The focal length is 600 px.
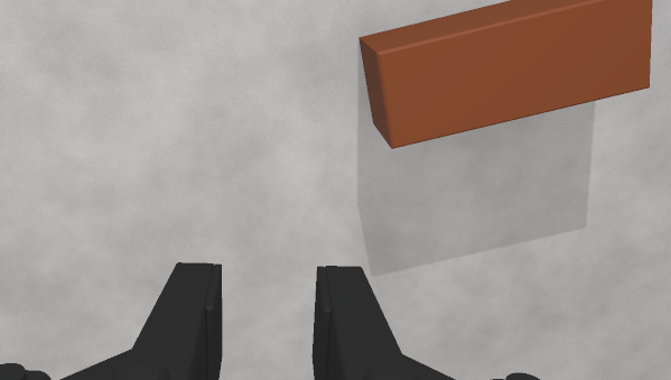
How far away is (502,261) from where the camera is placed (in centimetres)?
39.7

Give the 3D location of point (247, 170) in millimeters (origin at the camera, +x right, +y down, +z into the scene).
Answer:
(-52, -11, 347)

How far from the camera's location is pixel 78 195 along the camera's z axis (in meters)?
0.34

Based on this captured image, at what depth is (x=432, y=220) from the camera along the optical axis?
0.38 m

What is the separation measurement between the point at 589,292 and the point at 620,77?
167 mm

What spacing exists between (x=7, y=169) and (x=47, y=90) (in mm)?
54

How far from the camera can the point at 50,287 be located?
0.36 m

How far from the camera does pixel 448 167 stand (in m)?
0.37

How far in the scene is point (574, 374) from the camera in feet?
1.46

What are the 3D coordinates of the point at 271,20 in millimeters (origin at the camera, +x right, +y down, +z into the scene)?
(-34, -89, 318)

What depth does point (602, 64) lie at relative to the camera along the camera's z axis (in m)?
0.30

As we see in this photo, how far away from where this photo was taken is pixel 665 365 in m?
0.45
